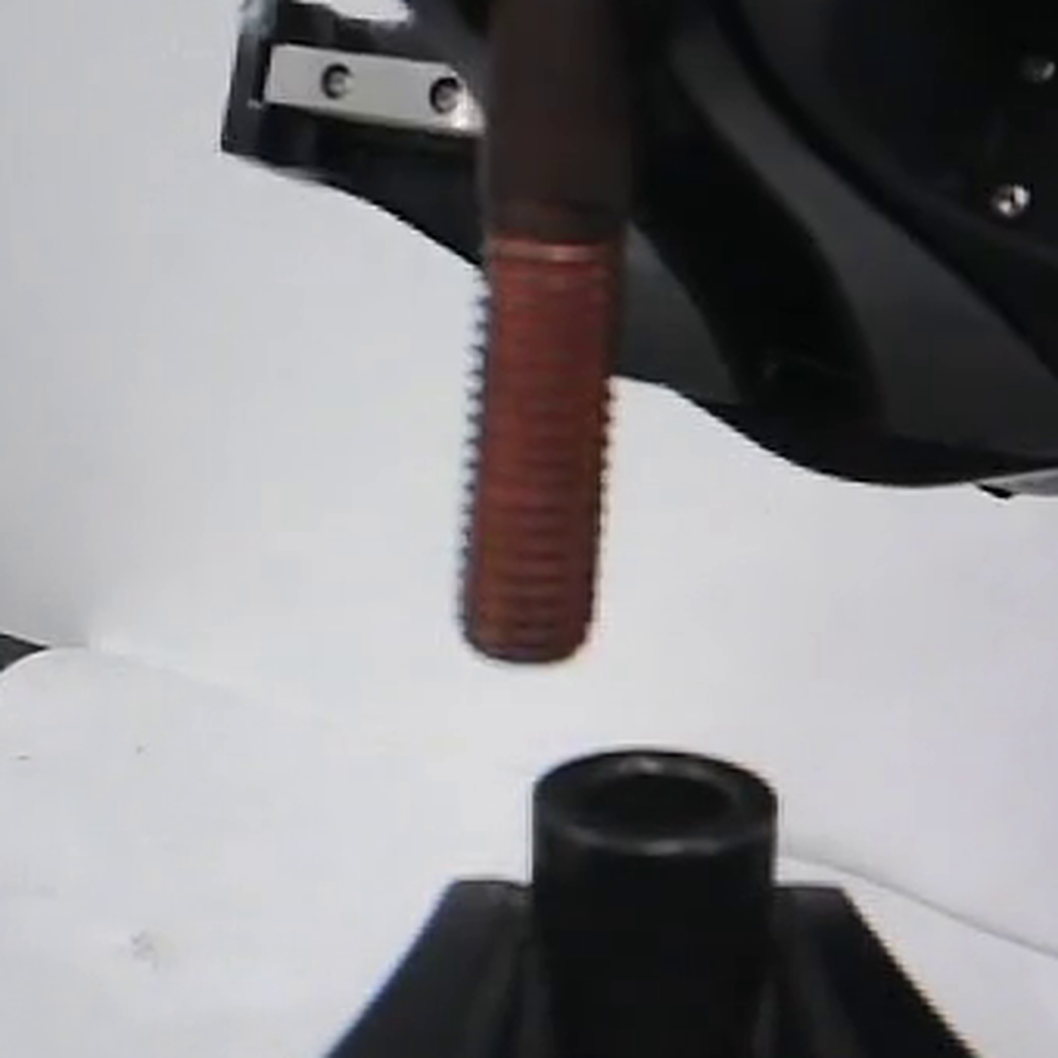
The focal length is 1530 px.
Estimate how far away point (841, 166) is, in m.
0.11
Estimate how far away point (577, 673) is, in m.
0.75
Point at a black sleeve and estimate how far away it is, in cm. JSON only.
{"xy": [651, 1003], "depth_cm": 10.0}
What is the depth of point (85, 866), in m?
0.66
